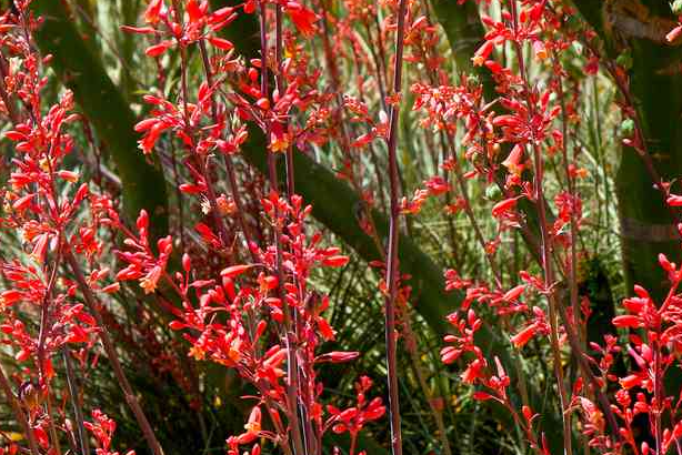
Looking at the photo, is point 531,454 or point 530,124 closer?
point 530,124

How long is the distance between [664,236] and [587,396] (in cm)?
170

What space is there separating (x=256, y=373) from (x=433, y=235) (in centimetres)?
362

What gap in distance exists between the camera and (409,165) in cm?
593

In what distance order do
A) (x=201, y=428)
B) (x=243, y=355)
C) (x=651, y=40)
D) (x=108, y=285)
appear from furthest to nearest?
(x=201, y=428), (x=651, y=40), (x=108, y=285), (x=243, y=355)

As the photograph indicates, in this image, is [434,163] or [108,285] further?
[434,163]

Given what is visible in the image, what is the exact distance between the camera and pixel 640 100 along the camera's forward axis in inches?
134

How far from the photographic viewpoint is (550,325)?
1.89m

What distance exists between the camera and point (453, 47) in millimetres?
4160

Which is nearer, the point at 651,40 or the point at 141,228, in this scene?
the point at 141,228

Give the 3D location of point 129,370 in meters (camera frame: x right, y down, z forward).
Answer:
(-0.66, 0.44, 4.34)

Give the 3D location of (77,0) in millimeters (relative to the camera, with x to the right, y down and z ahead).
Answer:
(-1299, -1117, 6714)

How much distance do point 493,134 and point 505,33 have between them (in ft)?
1.62

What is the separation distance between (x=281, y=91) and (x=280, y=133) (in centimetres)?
9

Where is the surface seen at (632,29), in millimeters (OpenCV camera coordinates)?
(692, -473, 3321)

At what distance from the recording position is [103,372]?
4.52m

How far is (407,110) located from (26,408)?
4.41m

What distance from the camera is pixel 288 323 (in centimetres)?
164

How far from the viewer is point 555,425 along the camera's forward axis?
3.67 metres

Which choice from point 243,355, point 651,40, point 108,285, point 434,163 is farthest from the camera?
point 434,163

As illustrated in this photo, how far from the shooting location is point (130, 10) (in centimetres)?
789

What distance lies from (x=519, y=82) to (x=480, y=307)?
7.84 feet

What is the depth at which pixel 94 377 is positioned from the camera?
4.47 meters
